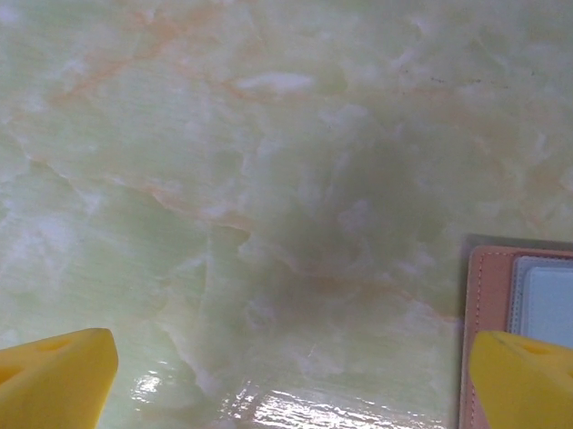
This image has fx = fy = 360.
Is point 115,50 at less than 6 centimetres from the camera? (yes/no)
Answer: no
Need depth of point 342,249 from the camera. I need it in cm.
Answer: around 14 centimetres
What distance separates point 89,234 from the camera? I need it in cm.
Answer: around 14 centimetres
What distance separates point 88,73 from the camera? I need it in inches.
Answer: around 6 inches
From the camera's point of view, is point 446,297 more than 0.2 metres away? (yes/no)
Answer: no
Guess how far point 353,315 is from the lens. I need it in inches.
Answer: around 6 inches
